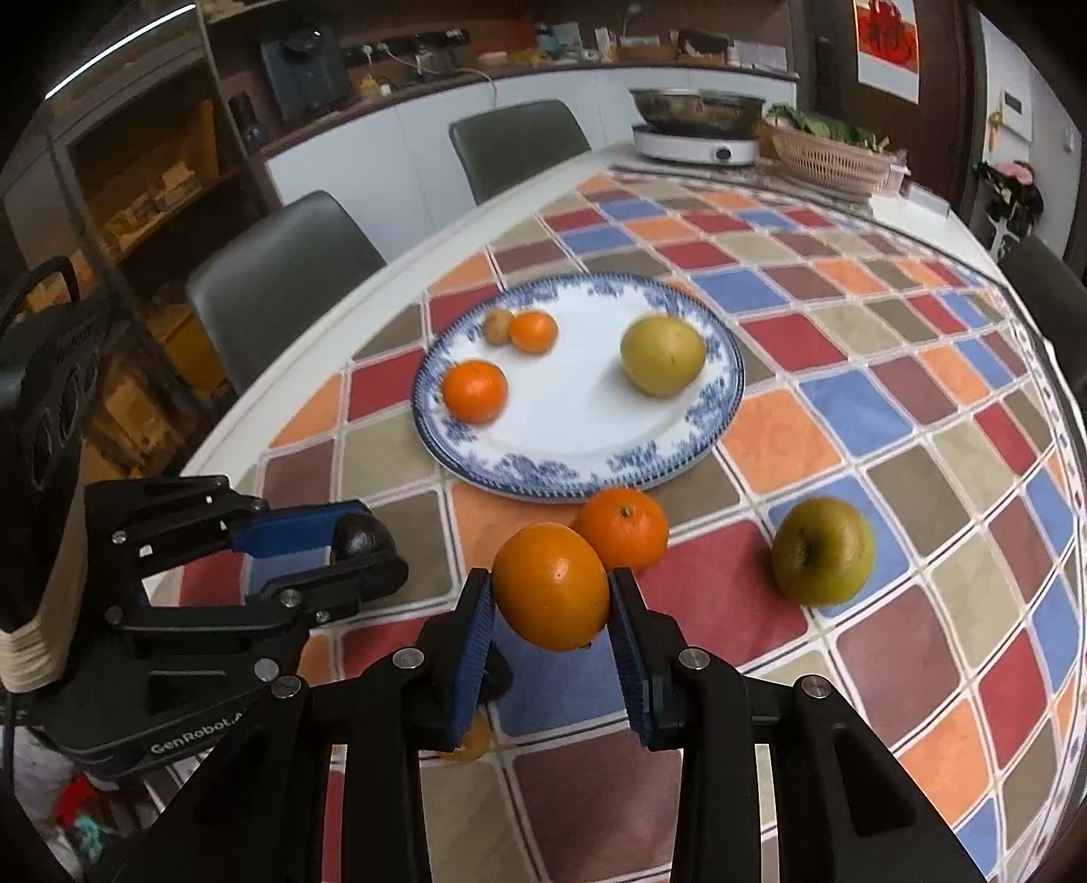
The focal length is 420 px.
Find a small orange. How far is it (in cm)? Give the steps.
Pixel: (473, 388)
Edge pixels: (441, 391), (507, 391)
Span in the image = 507 - 441 = 66 px
Real span: about 3.9 cm
Depth = focal length * real span / span in the image = 420 * 3.9 / 66 = 24.8 cm
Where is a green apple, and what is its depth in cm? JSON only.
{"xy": [824, 544], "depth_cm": 13.8}
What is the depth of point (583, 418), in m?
0.24
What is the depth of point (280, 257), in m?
0.60
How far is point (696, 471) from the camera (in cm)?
21.4
